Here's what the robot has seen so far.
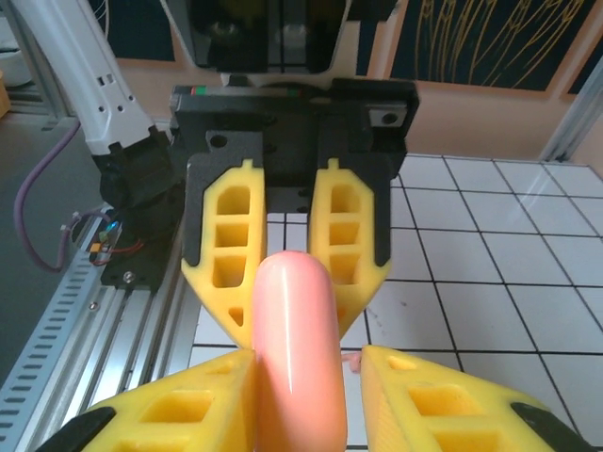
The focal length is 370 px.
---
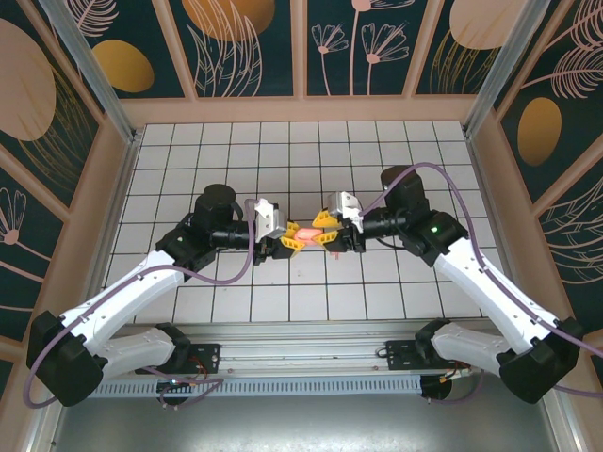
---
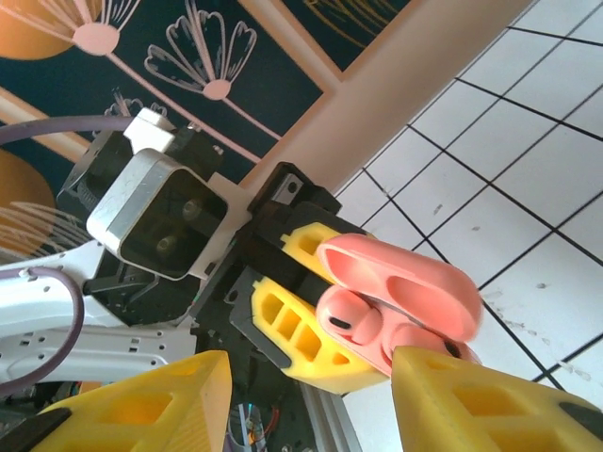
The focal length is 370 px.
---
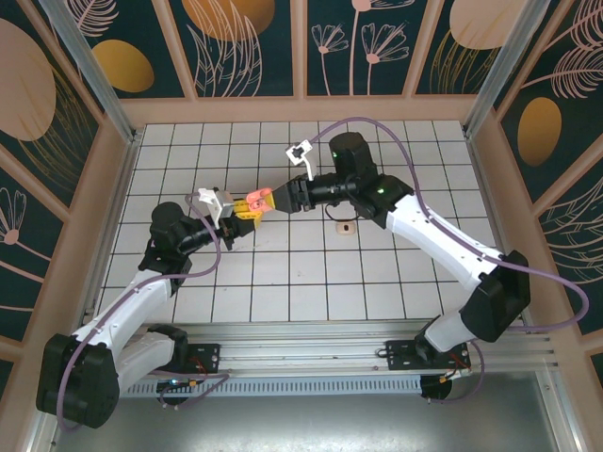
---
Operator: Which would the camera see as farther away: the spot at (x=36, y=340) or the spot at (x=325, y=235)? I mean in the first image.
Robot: the spot at (x=36, y=340)
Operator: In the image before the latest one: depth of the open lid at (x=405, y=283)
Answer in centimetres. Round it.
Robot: It's about 12 centimeters away.
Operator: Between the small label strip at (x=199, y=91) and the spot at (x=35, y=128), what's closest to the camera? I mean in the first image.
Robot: The small label strip at (x=199, y=91) is nearer the lens.
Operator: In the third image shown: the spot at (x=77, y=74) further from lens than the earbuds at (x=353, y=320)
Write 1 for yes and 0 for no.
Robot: 1
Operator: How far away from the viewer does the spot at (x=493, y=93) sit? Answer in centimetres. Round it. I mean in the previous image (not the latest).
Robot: Around 51 centimeters.
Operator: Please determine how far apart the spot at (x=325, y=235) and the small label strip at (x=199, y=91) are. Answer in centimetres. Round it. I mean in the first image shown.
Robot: Roughly 7 centimeters.
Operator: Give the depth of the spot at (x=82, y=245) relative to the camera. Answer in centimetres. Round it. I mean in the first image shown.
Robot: About 49 centimeters.
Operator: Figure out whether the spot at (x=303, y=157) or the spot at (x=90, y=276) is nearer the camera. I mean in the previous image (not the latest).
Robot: The spot at (x=90, y=276) is in front.
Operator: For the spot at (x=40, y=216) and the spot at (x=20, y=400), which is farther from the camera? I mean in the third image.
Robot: Farther: the spot at (x=40, y=216)
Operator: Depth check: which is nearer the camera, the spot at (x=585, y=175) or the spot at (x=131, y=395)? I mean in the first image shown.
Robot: The nearer one is the spot at (x=131, y=395).
